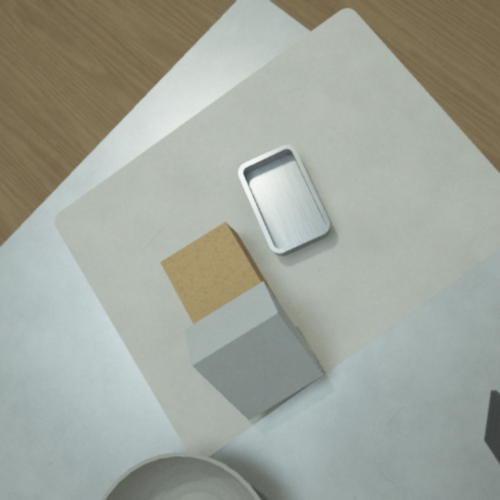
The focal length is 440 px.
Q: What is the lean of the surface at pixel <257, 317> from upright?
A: 50 deg
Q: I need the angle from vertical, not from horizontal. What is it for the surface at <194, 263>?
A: 90 deg
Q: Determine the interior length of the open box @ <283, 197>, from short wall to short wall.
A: 87mm
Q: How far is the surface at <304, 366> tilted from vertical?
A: 42 deg
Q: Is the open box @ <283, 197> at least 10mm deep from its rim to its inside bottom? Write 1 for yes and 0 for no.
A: 1
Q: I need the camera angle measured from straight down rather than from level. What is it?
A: 15 deg
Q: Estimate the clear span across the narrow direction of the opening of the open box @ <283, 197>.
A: 52mm
